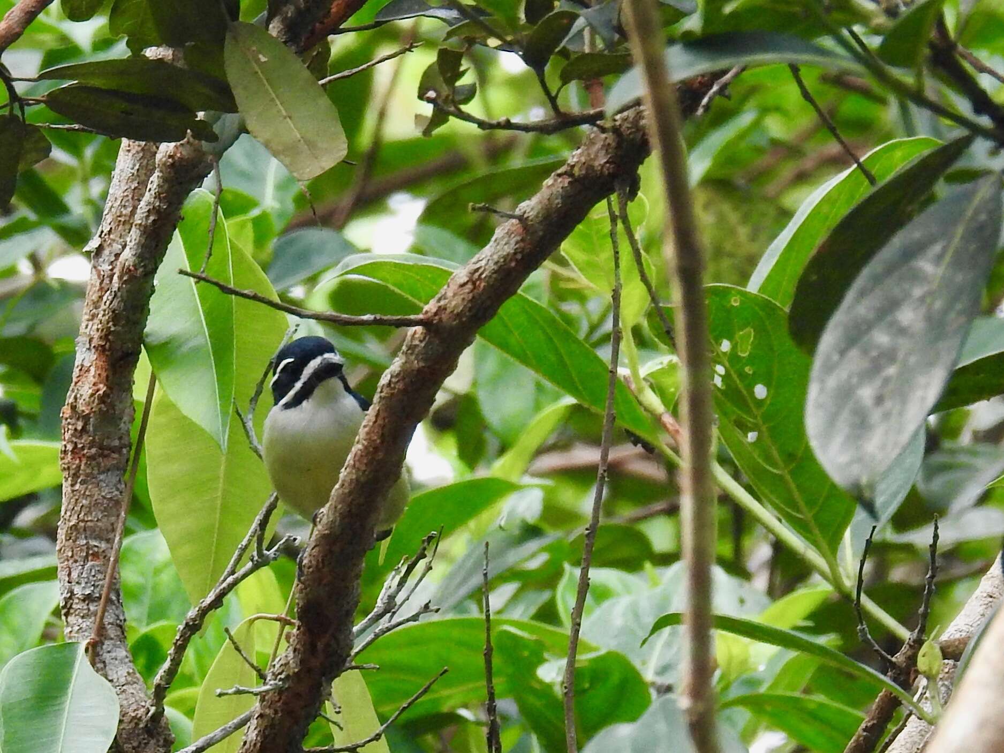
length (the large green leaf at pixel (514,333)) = 5.5 in
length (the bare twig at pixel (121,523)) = 4.3 in
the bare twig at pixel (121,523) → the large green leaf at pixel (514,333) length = 7.0 in
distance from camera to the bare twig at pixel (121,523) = 27.8 in
